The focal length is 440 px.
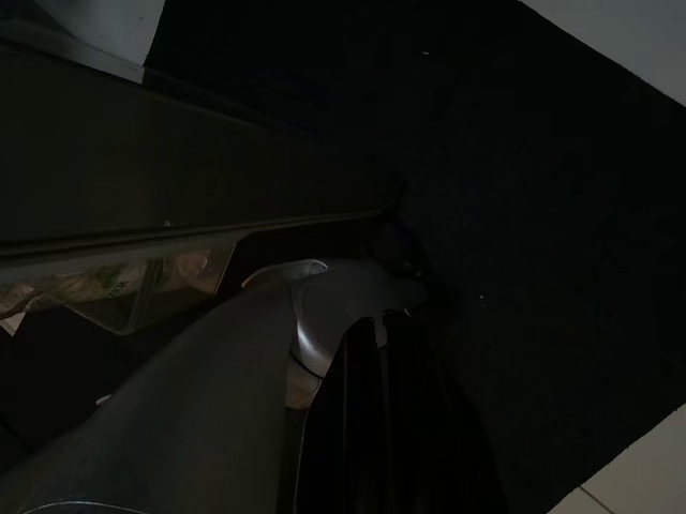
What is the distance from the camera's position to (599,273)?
58.2 cm

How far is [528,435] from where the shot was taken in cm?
62.3

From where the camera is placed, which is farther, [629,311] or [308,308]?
[629,311]

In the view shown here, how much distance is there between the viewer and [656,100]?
1.760 ft

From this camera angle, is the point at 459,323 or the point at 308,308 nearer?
the point at 308,308

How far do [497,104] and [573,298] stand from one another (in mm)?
287

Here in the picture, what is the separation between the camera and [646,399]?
0.569 metres

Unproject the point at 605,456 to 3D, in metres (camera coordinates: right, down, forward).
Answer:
(0.359, 0.279, 0.595)

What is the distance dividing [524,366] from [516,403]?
5.5 cm

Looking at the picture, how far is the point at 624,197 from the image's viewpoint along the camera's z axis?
1.832ft

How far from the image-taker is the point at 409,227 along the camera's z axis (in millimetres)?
651

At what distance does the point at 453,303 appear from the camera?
2.109 feet

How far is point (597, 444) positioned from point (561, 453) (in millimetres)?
49

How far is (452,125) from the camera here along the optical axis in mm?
618

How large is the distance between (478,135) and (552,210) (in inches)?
5.71

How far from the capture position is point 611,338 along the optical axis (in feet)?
1.904

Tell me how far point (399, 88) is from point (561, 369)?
0.462 meters

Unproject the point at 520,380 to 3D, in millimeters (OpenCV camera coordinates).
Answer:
(255, 184, 624)

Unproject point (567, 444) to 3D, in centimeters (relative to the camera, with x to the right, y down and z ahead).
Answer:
(31.6, 27.0, 61.0)

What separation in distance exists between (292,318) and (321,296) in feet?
0.206

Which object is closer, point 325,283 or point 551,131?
point 325,283
